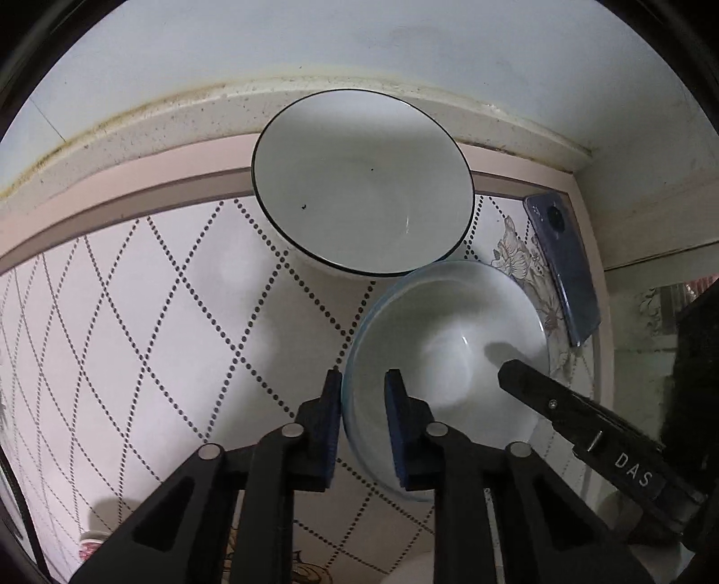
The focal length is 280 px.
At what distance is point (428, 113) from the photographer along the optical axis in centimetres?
18.3

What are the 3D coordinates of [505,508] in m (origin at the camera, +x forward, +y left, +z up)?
(0.050, -0.037, -0.053)

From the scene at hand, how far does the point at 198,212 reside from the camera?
0.519 feet

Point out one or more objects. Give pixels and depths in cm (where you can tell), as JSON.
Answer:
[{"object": "raised ledge", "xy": [135, 135]}, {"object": "black-rimmed white bowl", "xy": [360, 189], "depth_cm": 18.5}]

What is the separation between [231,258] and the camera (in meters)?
0.161

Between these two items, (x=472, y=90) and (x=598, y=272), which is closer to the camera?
(x=472, y=90)

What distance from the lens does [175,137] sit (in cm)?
14.5

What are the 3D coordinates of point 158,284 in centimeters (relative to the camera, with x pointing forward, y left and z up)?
(14.6, 13.4, 1.3)

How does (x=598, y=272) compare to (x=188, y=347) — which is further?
(x=598, y=272)

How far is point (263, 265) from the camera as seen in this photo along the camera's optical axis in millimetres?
166

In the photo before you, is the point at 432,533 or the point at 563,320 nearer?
the point at 432,533

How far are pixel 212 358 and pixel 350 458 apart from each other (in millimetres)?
109

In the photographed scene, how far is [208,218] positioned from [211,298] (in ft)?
0.181

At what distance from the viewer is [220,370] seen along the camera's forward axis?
15.1 centimetres

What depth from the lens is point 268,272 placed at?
166 millimetres

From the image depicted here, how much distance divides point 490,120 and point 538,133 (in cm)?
6.6

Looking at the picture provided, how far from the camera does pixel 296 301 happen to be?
0.168m

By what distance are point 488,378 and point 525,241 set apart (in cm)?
14.8
